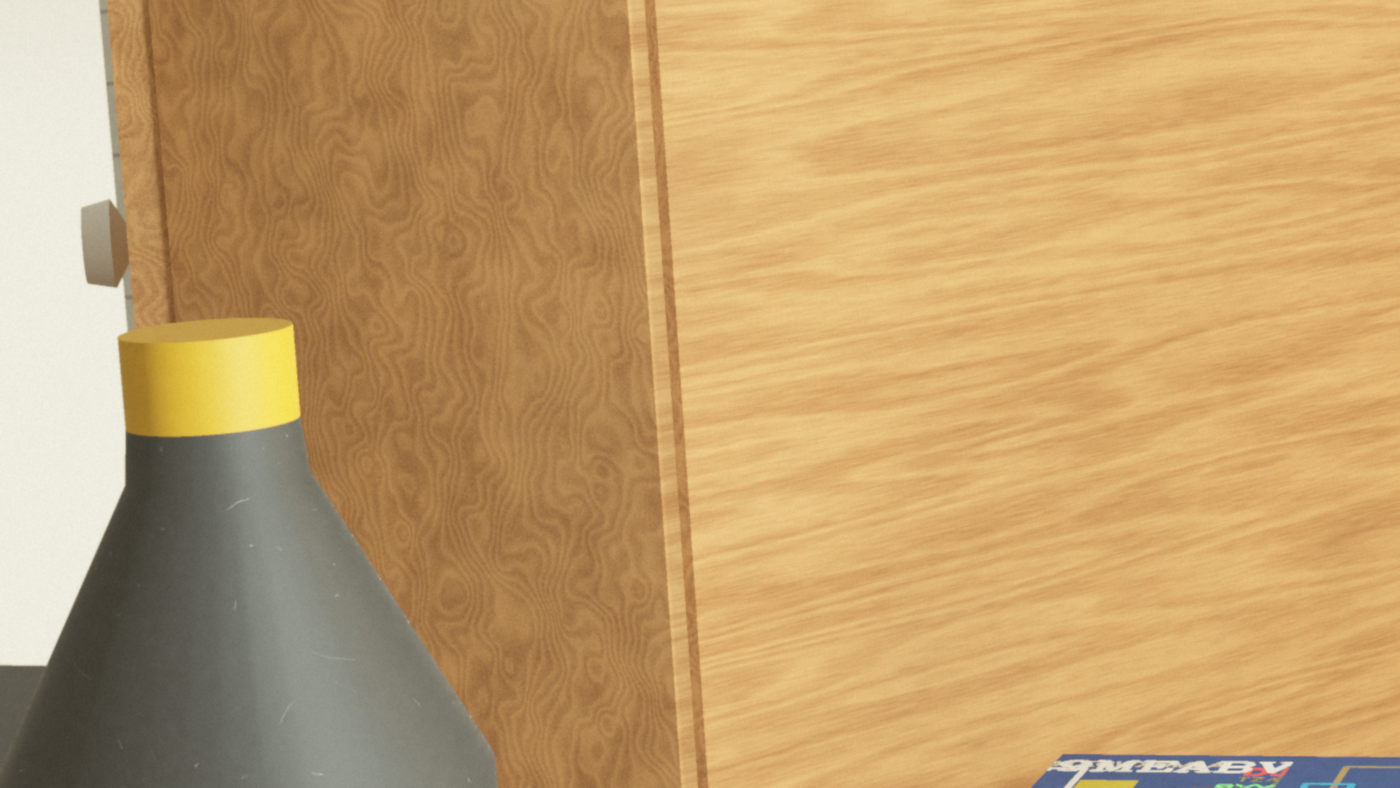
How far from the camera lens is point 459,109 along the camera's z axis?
0.948 meters

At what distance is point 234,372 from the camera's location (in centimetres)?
70.1

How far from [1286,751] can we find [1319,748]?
13mm

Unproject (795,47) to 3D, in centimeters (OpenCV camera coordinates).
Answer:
(2.1, -7.7, 93.1)

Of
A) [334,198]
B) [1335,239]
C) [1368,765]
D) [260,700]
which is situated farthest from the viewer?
[1335,239]

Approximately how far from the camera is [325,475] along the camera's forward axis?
1006 millimetres

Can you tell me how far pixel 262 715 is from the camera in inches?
27.15

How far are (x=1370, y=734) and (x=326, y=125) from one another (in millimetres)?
321

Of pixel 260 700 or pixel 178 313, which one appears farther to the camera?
pixel 178 313

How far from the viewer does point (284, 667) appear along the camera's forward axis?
2.275 ft

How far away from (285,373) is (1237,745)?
0.410 metres

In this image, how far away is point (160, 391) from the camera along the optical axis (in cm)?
70.2

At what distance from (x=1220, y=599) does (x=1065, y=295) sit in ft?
0.321

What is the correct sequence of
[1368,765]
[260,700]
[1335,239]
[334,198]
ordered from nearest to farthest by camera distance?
1. [260,700]
2. [1368,765]
3. [334,198]
4. [1335,239]

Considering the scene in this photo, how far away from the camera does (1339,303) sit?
3.504 feet

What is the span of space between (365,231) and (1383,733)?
308 millimetres

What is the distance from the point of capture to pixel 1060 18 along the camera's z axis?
3.248 ft

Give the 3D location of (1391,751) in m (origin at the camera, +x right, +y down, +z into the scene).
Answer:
(0.181, 0.094, 1.094)

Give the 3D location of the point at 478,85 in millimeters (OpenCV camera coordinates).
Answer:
(-50, -70, 942)

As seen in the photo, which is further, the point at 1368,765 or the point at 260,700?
the point at 1368,765

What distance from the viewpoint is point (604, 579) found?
935 mm

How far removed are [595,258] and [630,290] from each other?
0.50 inches

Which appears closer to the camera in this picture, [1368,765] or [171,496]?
[171,496]
